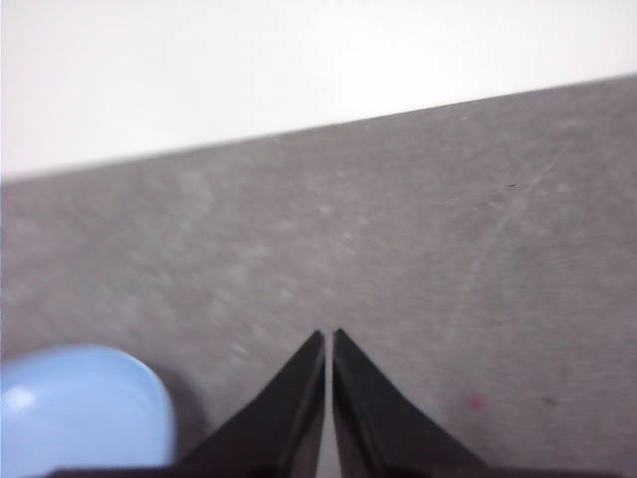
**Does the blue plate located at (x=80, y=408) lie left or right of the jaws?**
Should be left.

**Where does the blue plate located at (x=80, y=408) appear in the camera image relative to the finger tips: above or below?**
The blue plate located at (x=80, y=408) appears below the finger tips in the camera image.

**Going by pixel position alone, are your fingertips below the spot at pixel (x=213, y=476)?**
No.

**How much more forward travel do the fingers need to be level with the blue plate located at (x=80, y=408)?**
The blue plate located at (x=80, y=408): 0.132 metres.

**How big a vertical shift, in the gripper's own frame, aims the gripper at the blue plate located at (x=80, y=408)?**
Should be 0.140 metres down.

